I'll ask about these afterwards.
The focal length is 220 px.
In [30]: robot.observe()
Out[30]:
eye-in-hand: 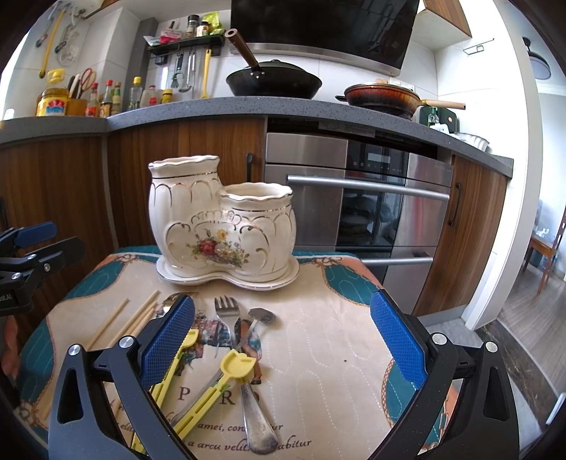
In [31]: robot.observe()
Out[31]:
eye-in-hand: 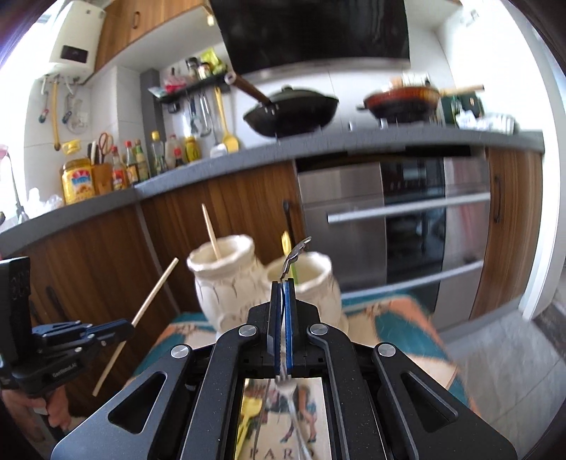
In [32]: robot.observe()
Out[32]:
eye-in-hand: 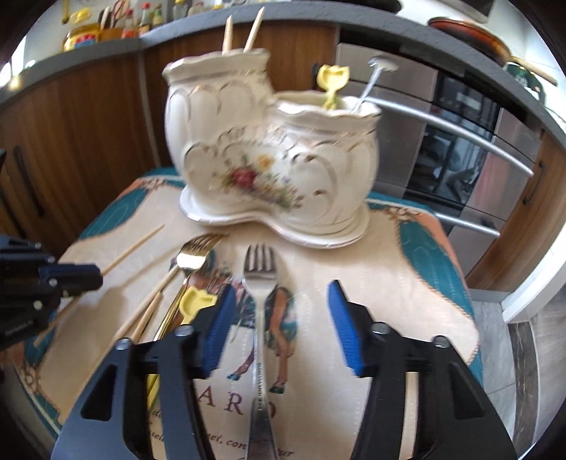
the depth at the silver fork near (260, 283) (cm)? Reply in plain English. It's about 14.5 cm away.
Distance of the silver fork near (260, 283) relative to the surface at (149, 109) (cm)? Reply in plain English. Straight line: 58.1 cm.
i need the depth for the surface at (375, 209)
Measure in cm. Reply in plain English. It's 22.8 cm away.
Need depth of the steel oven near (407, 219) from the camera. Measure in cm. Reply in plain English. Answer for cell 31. It's 49.4 cm away.
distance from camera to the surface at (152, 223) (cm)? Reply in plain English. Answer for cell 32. It's 20.5 cm away.
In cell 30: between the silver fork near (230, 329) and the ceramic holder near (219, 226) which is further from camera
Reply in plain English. The ceramic holder is the more distant one.
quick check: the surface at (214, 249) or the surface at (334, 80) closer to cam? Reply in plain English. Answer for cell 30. The surface at (214, 249) is closer to the camera.
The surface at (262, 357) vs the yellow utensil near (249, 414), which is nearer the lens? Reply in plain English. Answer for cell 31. Pretty sure it's the surface at (262, 357).
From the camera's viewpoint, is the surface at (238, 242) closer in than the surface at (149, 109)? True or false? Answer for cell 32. True
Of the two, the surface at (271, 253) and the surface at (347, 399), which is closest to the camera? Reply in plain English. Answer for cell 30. The surface at (347, 399) is the nearer one.
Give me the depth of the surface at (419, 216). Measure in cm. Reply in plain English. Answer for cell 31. Approximately 48.6 cm.
